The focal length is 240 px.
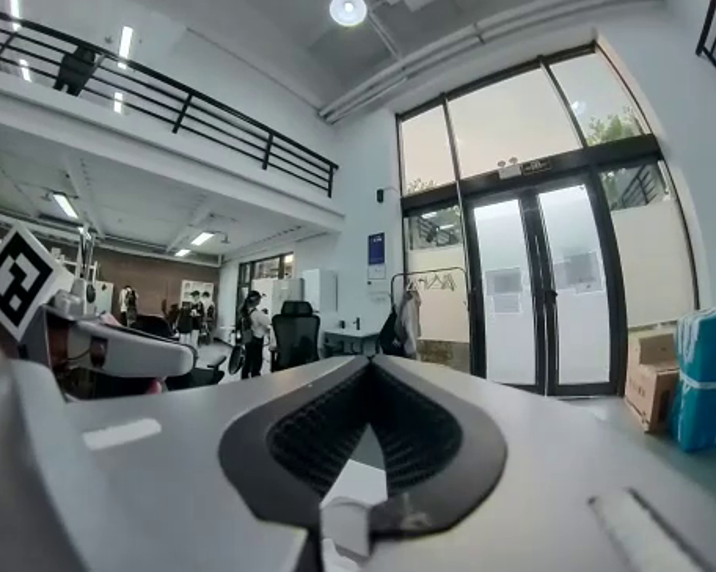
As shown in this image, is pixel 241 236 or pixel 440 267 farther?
pixel 241 236

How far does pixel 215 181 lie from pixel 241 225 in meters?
1.941

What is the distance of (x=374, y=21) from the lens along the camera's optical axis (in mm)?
2039

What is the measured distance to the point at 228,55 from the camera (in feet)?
7.578

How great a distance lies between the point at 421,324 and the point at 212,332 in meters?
5.515

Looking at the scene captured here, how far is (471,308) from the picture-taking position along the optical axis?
2.632m

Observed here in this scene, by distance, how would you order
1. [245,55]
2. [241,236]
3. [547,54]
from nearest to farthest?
[547,54] < [245,55] < [241,236]

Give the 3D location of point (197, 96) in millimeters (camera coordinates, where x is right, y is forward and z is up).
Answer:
(-2105, 2072, 2258)

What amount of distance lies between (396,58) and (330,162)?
2.103 m

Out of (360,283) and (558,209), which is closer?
(558,209)

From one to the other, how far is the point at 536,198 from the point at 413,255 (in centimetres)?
174.5

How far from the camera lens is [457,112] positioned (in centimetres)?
272.6

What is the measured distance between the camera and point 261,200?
2769mm

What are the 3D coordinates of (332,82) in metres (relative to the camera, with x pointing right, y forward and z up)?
(-0.581, 3.610, 3.970)

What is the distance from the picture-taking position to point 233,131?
8.409 feet

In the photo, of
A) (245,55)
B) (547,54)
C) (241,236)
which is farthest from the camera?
(241,236)

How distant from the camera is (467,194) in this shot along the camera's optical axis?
2653 millimetres

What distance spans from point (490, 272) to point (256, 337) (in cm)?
332.1

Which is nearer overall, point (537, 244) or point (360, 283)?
point (537, 244)

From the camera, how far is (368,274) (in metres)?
3.408

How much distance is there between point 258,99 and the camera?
2.790 meters

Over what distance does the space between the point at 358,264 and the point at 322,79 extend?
3694mm

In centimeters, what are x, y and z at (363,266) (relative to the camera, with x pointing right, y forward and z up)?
(7.9, 346.6, 28.4)
